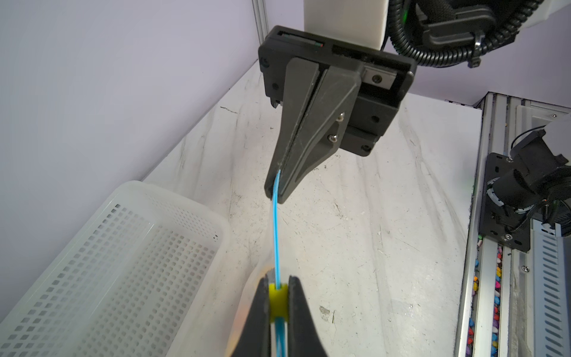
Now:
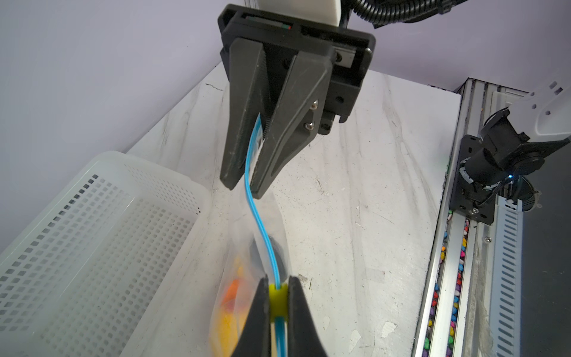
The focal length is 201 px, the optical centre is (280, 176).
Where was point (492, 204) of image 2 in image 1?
[527, 229]
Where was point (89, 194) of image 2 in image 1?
[111, 223]
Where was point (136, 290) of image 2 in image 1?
[156, 321]
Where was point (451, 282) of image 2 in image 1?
[487, 318]
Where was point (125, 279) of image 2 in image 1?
[146, 309]
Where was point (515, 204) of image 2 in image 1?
[552, 229]
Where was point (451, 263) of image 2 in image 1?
[486, 295]
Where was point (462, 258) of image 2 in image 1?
[498, 289]
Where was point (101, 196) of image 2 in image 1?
[123, 224]
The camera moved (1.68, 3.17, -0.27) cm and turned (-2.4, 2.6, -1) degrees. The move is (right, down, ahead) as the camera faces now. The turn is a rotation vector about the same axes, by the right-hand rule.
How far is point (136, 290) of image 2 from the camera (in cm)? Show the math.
Match in image 1: (156, 321)
Lens distortion: small, but non-square pixels can throw off triangulation
Depth ≈ 36.3 cm
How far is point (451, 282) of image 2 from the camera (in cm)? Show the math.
Match in image 1: (487, 318)
Lens distortion: small, but non-square pixels can throw off triangulation
Depth ≈ 34.7 cm
